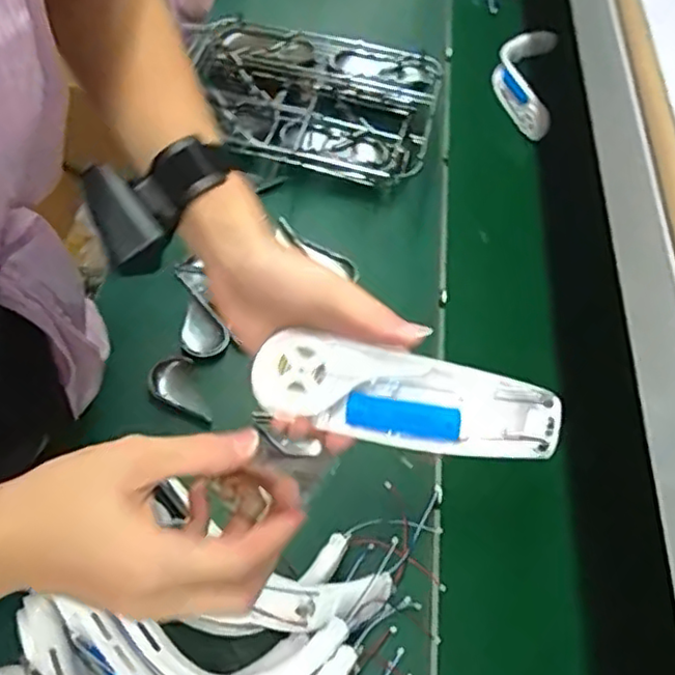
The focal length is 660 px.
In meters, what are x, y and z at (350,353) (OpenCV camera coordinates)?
(0.008, 0.009, 0.382)

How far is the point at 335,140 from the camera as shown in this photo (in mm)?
852

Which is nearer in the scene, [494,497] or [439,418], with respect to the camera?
[439,418]

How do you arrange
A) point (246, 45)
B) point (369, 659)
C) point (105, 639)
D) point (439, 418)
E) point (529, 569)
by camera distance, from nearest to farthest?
point (439, 418) → point (105, 639) → point (369, 659) → point (529, 569) → point (246, 45)

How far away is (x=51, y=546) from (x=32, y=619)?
222mm

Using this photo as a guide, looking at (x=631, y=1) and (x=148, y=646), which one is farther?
(x=148, y=646)

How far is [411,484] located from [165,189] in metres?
0.378

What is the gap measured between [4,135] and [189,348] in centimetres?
43.5

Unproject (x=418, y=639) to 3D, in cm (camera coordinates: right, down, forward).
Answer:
(7.0, 25.9, 58.5)

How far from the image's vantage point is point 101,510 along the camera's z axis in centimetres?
31.2

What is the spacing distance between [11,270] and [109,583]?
27.0cm

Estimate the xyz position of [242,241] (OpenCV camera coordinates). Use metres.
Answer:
(-0.055, -0.056, 0.373)

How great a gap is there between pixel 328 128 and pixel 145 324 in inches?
13.66

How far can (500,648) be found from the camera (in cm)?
66.9

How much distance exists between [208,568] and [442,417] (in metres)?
0.152

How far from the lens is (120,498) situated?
31.7 centimetres

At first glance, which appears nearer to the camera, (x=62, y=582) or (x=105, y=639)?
(x=62, y=582)

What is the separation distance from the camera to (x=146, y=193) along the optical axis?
1.290ft

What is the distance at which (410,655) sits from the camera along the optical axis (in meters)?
0.578

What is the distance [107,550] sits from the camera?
1.005 feet

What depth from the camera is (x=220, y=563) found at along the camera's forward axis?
321 millimetres

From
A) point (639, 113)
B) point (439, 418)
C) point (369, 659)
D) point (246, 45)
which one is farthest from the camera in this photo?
point (246, 45)

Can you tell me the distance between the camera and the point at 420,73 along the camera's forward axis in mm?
865
